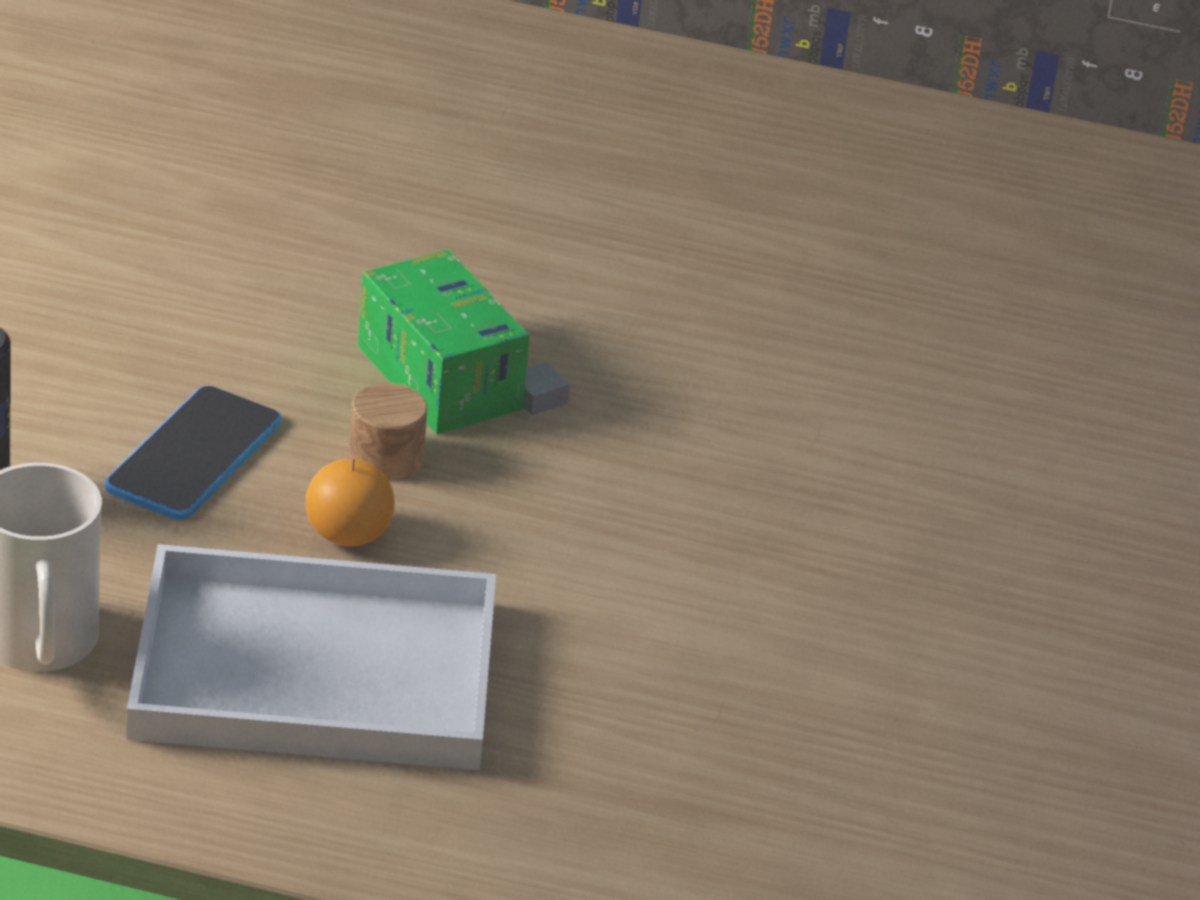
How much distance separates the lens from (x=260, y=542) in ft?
9.37

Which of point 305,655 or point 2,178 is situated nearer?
point 305,655

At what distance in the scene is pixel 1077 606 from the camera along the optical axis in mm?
2880

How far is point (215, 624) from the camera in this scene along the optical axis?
277.8 centimetres

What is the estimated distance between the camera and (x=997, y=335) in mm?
3132

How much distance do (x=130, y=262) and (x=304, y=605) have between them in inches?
16.57

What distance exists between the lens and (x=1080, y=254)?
10.595 ft

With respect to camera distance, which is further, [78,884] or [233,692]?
[78,884]

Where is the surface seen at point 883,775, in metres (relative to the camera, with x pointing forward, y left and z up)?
(2.721, -0.186, -0.214)

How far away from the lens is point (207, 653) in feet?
9.03

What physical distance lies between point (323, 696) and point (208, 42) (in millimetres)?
814

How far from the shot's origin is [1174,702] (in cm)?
280.7

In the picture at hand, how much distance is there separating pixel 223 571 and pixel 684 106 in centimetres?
72.6

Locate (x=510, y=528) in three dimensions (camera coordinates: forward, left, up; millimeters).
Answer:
(2893, 63, -55)

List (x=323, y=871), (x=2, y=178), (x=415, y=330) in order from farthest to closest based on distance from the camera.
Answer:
(x=2, y=178), (x=415, y=330), (x=323, y=871)

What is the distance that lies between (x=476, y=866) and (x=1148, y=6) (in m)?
1.06

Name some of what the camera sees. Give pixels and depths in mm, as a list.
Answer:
- tray (313, 657): 2760 mm
- box (443, 339): 2949 mm

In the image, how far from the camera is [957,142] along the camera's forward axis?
3.34 m
